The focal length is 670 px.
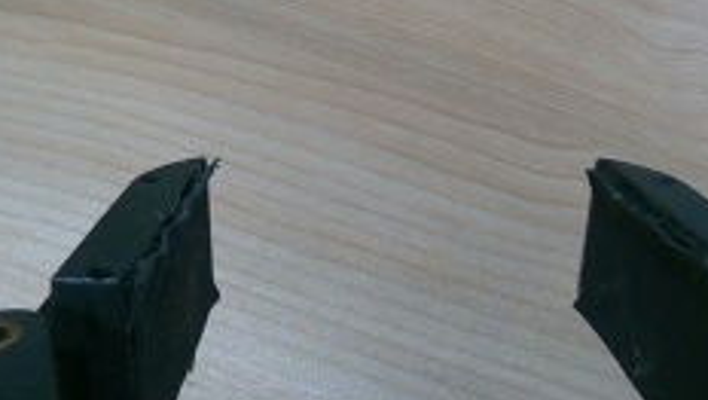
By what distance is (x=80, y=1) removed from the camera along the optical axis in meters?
0.20

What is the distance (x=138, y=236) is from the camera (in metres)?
0.08

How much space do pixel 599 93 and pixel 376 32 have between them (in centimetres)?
6.9

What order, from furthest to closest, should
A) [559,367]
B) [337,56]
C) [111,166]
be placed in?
[337,56]
[111,166]
[559,367]

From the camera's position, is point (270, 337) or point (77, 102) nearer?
point (270, 337)

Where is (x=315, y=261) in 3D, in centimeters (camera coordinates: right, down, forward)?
(-1.0, 1.5, 16.5)

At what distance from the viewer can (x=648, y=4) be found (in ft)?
0.70

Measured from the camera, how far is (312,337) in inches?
6.10

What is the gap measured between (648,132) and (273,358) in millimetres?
121

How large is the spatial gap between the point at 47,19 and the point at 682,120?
0.19 metres

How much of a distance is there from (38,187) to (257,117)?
0.06 meters

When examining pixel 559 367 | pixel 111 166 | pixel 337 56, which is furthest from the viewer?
pixel 337 56

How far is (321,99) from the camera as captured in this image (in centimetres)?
18.9

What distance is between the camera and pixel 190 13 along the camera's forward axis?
20.4 cm

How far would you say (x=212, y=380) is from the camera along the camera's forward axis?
0.15 meters

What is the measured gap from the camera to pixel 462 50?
0.660ft

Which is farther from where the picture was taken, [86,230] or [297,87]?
[297,87]

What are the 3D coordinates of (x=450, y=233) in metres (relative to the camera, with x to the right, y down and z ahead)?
(0.024, 0.008, 0.170)

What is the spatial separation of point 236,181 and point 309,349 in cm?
4.9

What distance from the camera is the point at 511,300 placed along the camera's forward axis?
161 millimetres

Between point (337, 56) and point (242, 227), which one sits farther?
point (337, 56)

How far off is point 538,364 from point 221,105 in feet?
0.35

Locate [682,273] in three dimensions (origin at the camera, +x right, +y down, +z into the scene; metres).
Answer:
(0.038, 0.008, 0.078)
